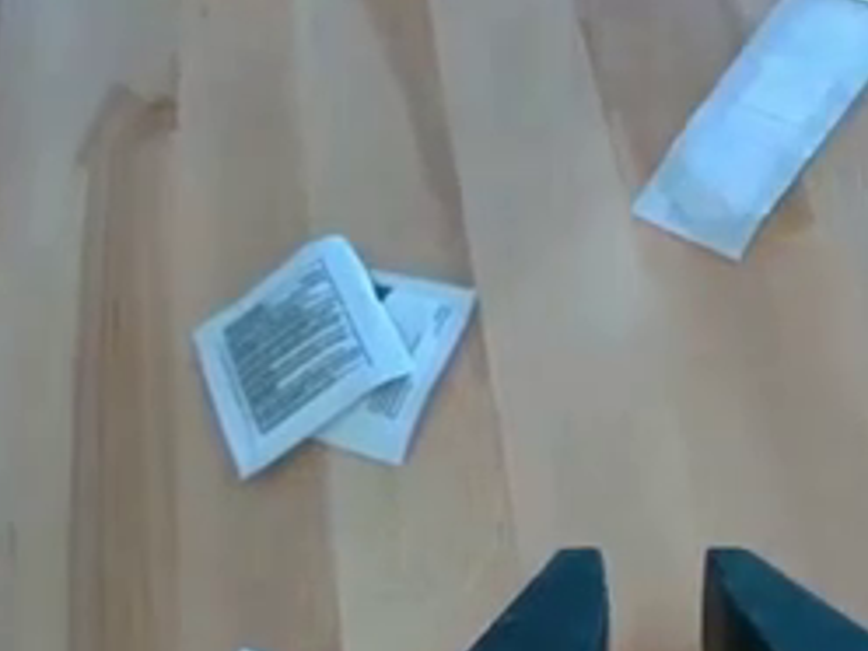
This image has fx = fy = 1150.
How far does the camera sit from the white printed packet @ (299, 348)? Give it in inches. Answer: about 12.0 inches
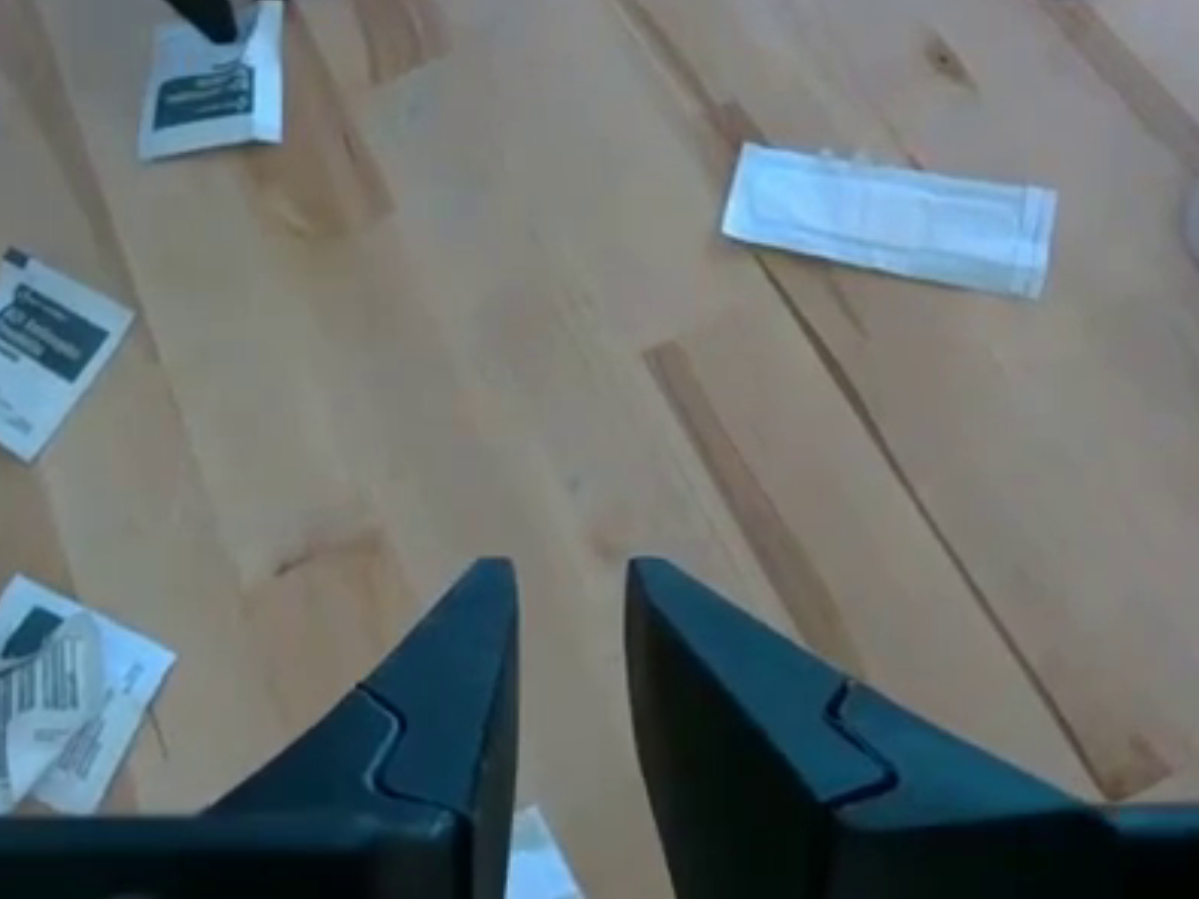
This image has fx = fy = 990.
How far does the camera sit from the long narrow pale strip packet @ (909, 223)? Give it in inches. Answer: about 11.3 inches
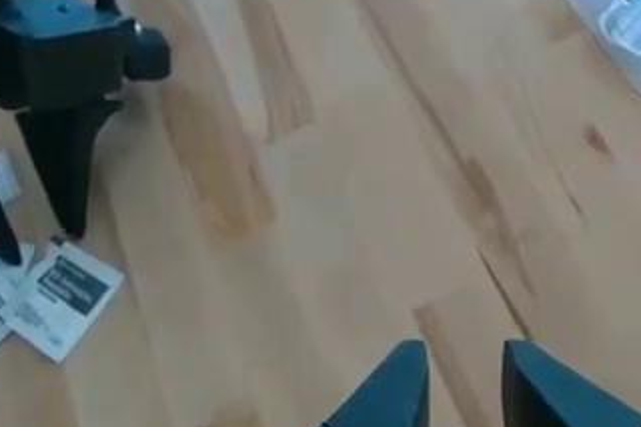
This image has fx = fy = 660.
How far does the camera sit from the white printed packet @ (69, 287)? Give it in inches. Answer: about 14.0 inches
